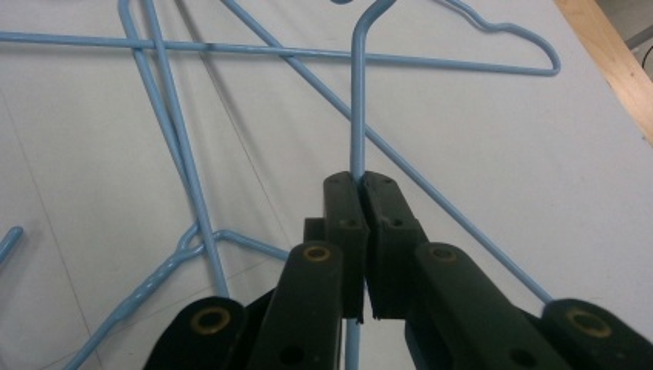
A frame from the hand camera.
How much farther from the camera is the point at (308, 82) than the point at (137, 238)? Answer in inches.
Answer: About 1.9 inches.
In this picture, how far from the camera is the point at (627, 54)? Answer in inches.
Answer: About 13.0 inches.
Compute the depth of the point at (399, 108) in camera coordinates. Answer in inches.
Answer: About 8.4 inches.
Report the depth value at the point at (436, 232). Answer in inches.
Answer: About 7.7 inches.
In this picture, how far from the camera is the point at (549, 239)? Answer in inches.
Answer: About 8.6 inches.
